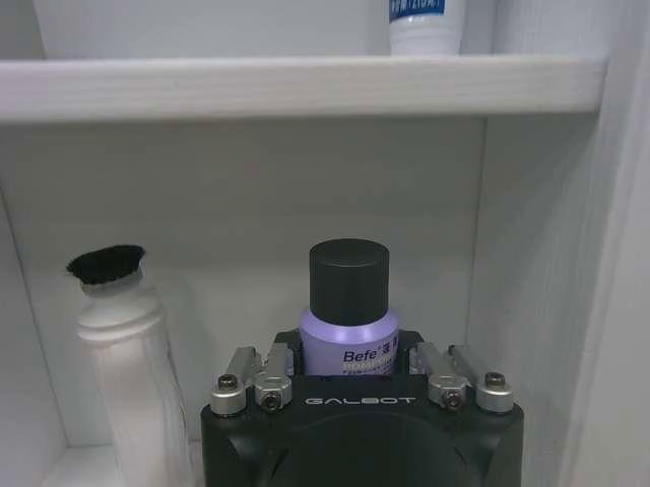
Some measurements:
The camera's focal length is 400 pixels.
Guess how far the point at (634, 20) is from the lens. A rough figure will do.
~11cm.
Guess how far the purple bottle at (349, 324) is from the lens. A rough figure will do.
~17cm.
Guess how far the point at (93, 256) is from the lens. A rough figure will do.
~19cm.
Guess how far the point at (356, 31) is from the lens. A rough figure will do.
~20cm.
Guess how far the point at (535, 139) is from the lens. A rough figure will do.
~17cm.
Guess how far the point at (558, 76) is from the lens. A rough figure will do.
~13cm.
